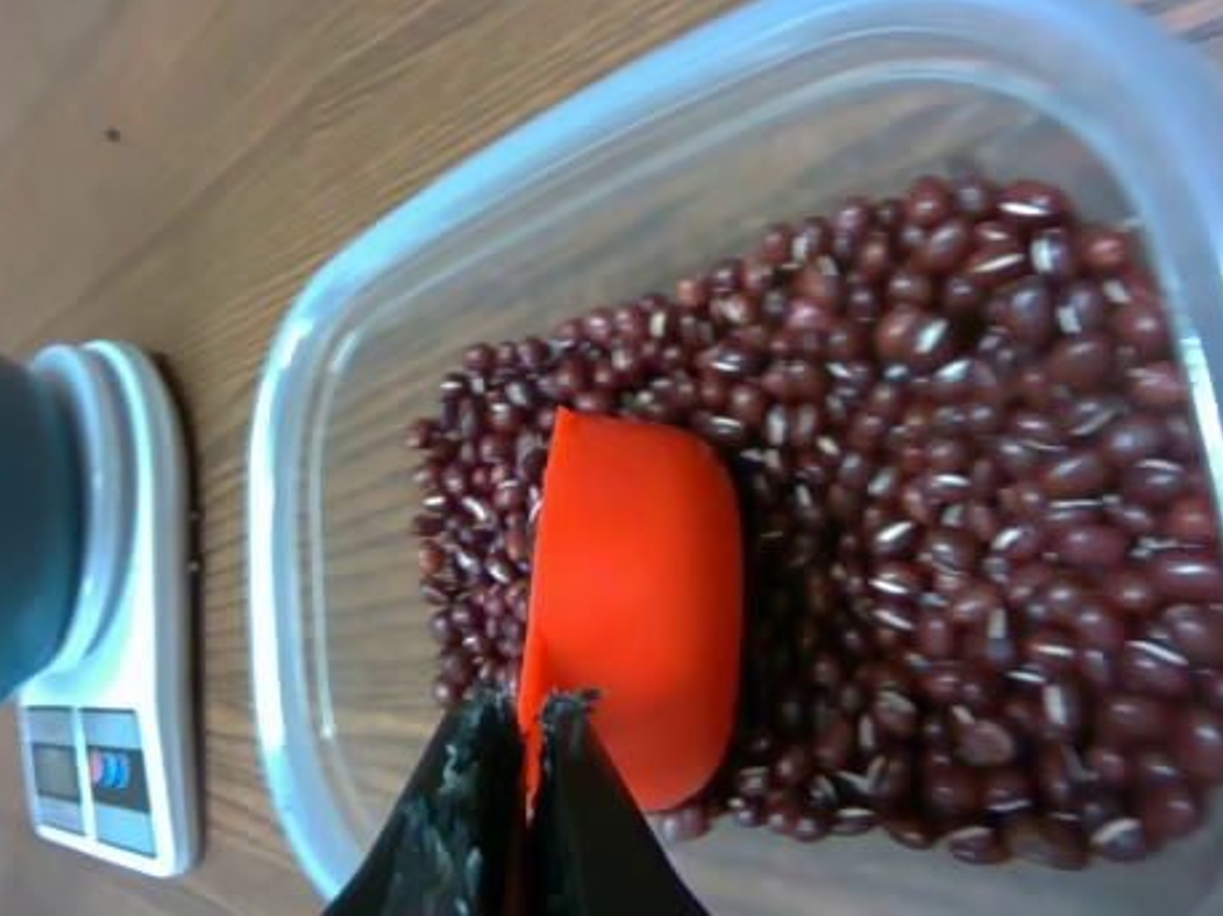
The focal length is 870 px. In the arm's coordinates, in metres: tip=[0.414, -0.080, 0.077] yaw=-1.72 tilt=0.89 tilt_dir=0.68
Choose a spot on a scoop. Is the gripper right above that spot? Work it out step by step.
Scoop: pixel (634, 639)
Spot straight below the gripper: (679, 714)
Offset right in the picture ≈ -0.003 m
Offset up in the picture ≈ 0.010 m
Picture right, in the arm's axes = (cos(yaw), sin(yaw)) = (cos(-1.72), sin(-1.72)) = (-0.149, -0.989)
Picture up, in the arm's axes = (-sin(yaw), cos(yaw)) = (0.989, -0.149)
Move = offset right * picture right + offset up * picture up = -0.003 * (-0.149, -0.989) + 0.010 * (0.989, -0.149) = (0.010, 0.001) m
Target = tip + move = (0.414, -0.080) + (0.010, 0.001) = (0.424, -0.079) m
Length of the move = sqrt(0.010^2 + 0.001^2) = 0.010 m
Lined up (within 0.02 m)? 0.010 < 0.02, so yes
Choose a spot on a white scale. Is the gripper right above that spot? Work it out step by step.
White scale: pixel (105, 703)
Spot straight below the gripper: (679, 714)
Offset right in the picture ≈ -0.303 m
Offset up in the picture ≈ -0.044 m
Picture right, in the arm's axes = (cos(yaw), sin(yaw)) = (cos(-1.72), sin(-1.72)) = (-0.149, -0.989)
Picture up, in the arm's axes = (-sin(yaw), cos(yaw)) = (0.989, -0.149)
Move = offset right * picture right + offset up * picture up = -0.303 * (-0.149, -0.989) + (-0.044) * (0.989, -0.149) = (0.002, 0.306) m
Target = tip + move = (0.414, -0.080) + (0.002, 0.306) = (0.416, 0.226) m
Length of the move = sqrt(0.002^2 + 0.306^2) = 0.306 m
Lined up (within 0.02 m)? 0.306 >= 0.02, so no
